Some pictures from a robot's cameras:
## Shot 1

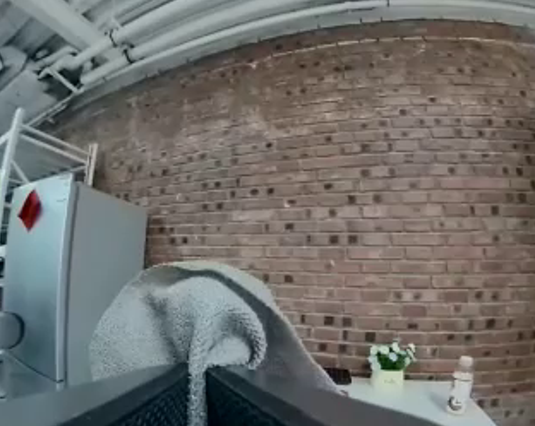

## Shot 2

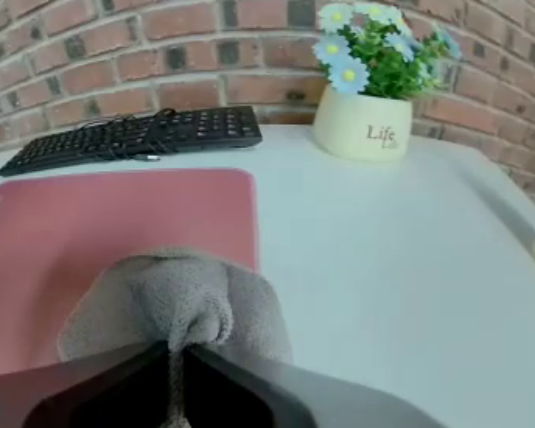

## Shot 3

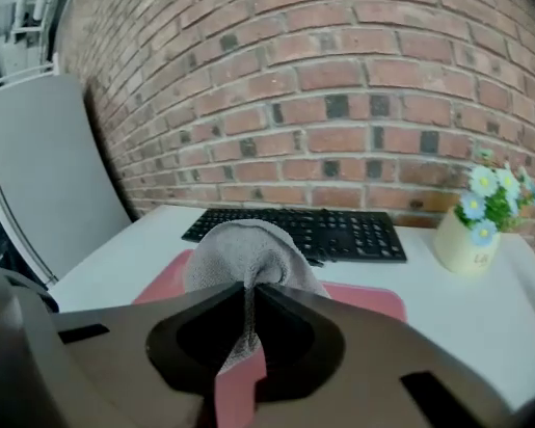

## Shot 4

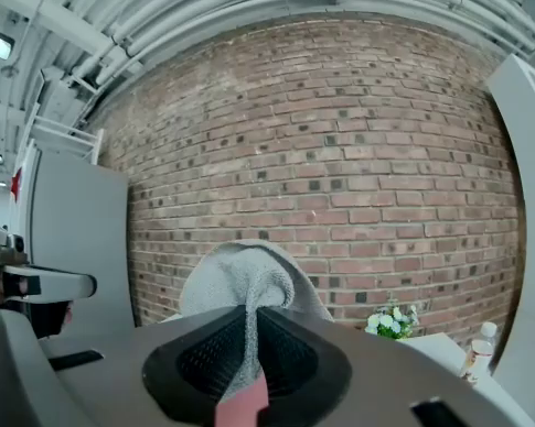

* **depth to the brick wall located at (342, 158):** 0.59 m
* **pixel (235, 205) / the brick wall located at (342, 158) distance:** 0.46 m
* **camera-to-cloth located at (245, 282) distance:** 0.11 m
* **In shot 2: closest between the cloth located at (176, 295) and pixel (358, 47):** the cloth located at (176, 295)
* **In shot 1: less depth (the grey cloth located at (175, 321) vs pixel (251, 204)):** the grey cloth located at (175, 321)
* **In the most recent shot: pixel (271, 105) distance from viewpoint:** 0.67 m
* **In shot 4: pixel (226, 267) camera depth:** 0.12 m
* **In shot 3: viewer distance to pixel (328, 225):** 0.29 m
